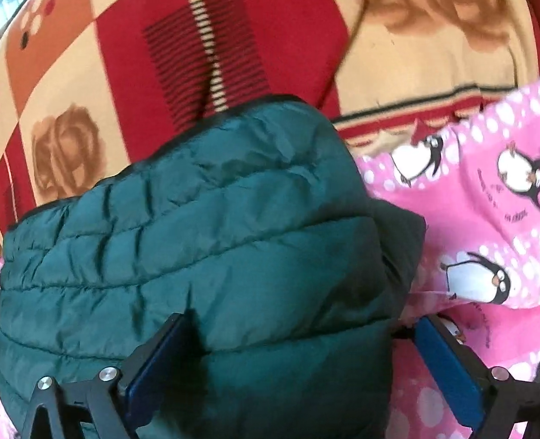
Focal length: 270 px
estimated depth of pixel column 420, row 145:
0.189 m
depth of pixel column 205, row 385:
0.091 m
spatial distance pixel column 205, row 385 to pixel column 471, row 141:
0.234 m
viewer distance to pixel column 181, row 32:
0.211 m
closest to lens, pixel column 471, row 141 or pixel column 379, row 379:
Pixel column 379, row 379
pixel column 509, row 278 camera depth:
0.119 m
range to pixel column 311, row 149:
0.139 m
